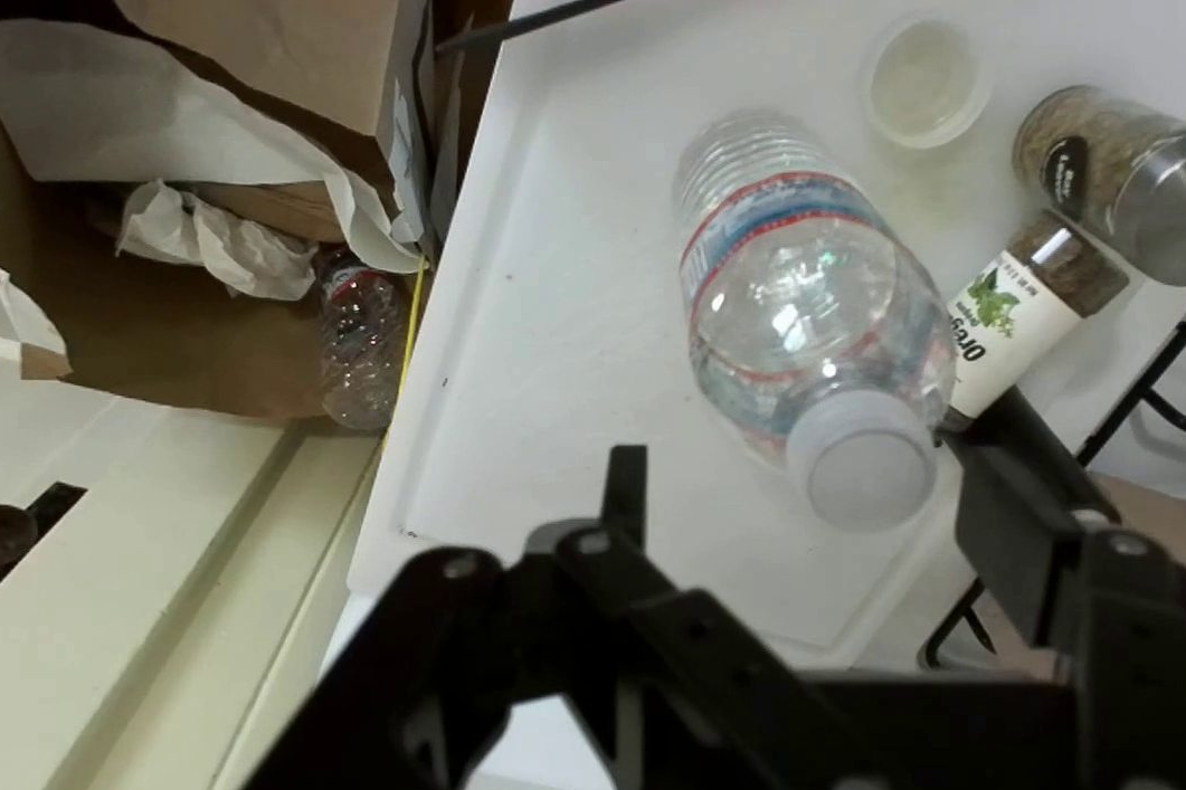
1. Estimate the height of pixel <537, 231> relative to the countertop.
Its height is 0.0cm.
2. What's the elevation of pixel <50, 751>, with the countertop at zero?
Its height is 6.8cm.
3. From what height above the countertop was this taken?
The camera is at 32.5cm.
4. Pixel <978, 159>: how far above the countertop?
Its height is 0.0cm.
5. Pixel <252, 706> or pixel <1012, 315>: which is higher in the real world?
It's pixel <1012, 315>.
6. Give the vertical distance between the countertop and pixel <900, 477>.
It's 19.9cm up.
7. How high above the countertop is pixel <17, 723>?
Its height is 5.6cm.
